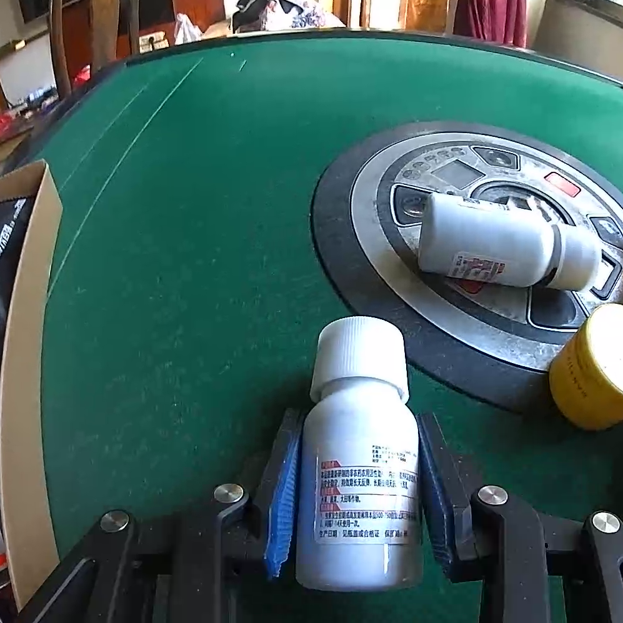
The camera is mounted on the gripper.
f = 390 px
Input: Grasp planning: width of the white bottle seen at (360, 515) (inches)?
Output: Approx. 1.2 inches.
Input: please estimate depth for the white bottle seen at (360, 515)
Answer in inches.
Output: Approx. 3.3 inches.
